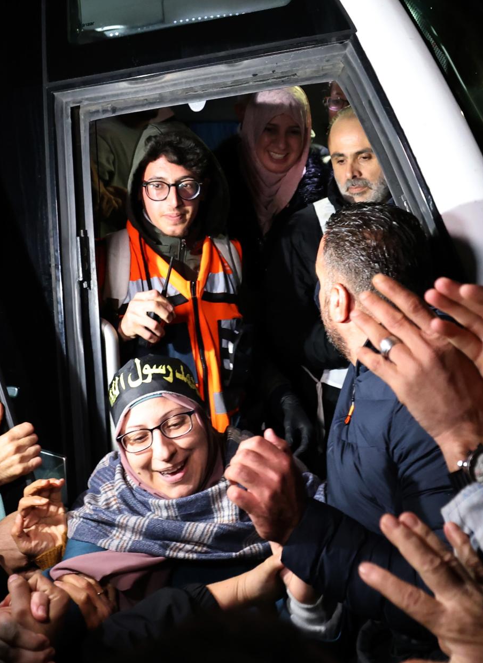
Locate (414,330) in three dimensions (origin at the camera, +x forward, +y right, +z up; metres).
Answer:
(0.73, 0.16, 0.00)

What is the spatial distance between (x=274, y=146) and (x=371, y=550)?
0.62 meters

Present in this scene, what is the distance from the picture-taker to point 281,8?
103 centimetres

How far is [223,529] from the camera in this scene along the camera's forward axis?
0.98 meters

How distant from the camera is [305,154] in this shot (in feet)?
3.68

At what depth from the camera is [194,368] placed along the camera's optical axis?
1058mm

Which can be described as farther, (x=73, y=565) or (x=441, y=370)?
(x=73, y=565)

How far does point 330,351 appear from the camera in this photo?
103cm

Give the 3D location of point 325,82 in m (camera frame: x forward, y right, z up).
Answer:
(1.04, 0.11, 0.33)

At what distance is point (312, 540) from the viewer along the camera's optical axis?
0.77 meters

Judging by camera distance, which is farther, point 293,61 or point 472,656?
point 293,61

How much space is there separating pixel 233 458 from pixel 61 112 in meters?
0.58

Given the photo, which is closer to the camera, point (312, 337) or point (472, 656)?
point (472, 656)

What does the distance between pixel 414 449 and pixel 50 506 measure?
519 millimetres

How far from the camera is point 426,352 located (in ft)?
2.39

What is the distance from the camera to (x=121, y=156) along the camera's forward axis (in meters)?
1.08

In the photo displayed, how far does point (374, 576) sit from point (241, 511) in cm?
36

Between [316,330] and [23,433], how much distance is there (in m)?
0.42

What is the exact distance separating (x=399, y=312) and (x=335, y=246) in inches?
8.7

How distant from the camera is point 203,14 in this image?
1.06 meters

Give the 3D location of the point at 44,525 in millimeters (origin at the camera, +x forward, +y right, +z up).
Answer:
(1037, -259, -255)
